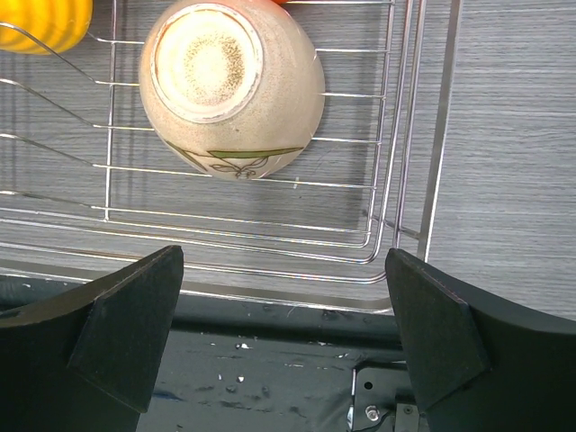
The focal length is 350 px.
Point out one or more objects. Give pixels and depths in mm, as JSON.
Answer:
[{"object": "rack", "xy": [396, 180], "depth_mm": 256}, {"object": "cream bowl", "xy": [229, 85], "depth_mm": 177}]

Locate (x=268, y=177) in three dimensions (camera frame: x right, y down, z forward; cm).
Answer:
(-1.6, -2.9, 26.8)

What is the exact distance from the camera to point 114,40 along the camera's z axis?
0.906 feet

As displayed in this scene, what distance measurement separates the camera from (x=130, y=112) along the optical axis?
0.918 feet

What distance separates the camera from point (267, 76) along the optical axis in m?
0.176

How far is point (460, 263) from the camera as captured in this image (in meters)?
0.254

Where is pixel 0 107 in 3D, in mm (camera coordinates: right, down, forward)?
(-245, -92, 296)

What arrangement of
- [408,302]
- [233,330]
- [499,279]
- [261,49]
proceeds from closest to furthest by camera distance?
1. [408,302]
2. [261,49]
3. [499,279]
4. [233,330]

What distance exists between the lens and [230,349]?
0.933 ft

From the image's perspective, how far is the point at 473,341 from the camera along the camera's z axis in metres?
0.078

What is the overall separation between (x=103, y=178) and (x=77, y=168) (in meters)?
0.025

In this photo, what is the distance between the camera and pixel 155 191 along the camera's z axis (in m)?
0.283

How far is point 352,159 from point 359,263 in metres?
0.078

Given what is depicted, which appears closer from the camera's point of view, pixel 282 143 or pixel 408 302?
pixel 408 302

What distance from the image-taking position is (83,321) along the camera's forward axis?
0.259 feet

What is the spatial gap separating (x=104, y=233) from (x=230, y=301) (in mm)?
120

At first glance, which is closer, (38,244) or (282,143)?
(282,143)

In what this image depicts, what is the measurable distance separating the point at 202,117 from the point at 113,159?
0.146 meters
